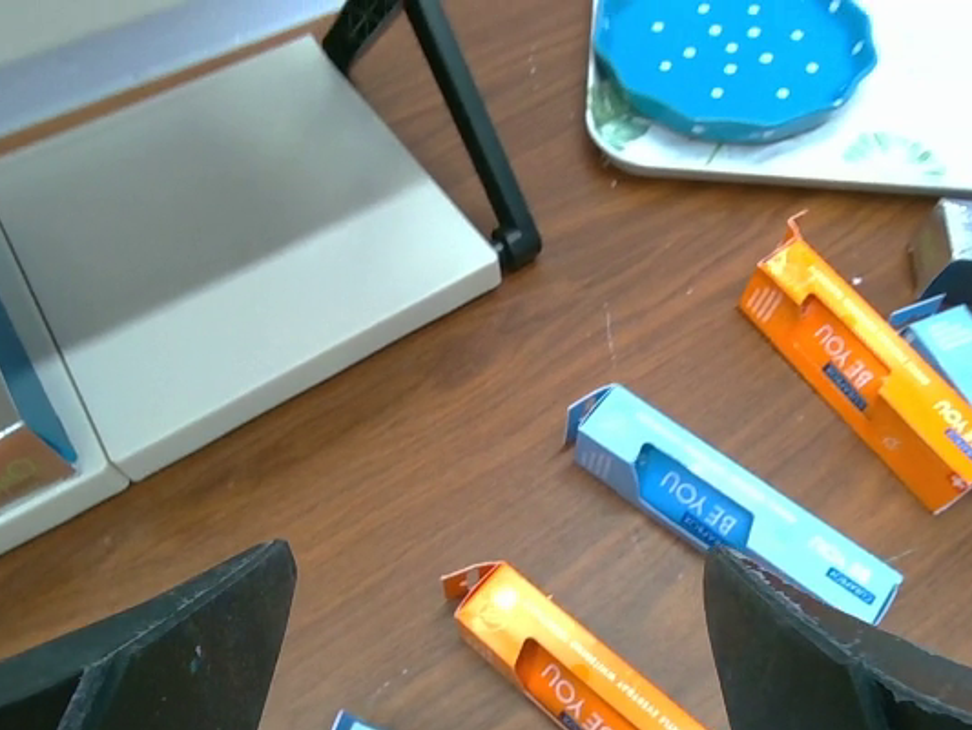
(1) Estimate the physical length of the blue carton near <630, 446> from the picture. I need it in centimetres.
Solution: 16.9
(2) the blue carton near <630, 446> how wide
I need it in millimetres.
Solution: 43
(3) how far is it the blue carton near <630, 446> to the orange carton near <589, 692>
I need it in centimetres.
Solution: 11.4
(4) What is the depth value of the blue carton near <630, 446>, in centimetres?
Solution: 34.0
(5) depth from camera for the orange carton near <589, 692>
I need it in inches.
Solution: 11.6
